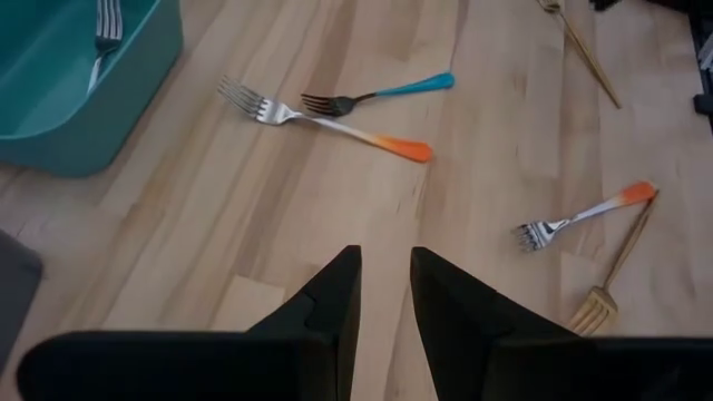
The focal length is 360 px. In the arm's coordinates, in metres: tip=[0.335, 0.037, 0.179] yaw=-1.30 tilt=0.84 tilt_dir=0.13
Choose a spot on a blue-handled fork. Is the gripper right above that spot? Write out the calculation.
Blue-handled fork: pixel (330, 106)
Spot straight below the gripper: (334, 342)
Offset right in the image ≈ -0.012 m
Offset up in the image ≈ 0.213 m
Image right, in the arm's axes = (cos(yaw), sin(yaw)) = (cos(-1.30), sin(-1.30)) = (0.267, -0.964)
Image up, in the arm's axes = (-sin(yaw), cos(yaw)) = (0.964, 0.267)
Move = offset right × image right + offset up × image up = -0.012 × (0.267, -0.964) + 0.213 × (0.964, 0.267) = (0.202, 0.068) m
New position = tip + move = (0.335, 0.037) + (0.202, 0.068) = (0.537, 0.105) m
Distance to move = √(0.202² + 0.068²) = 0.213 m
Lined up (within 0.02 m)? 0.213 ≥ 0.02, so no
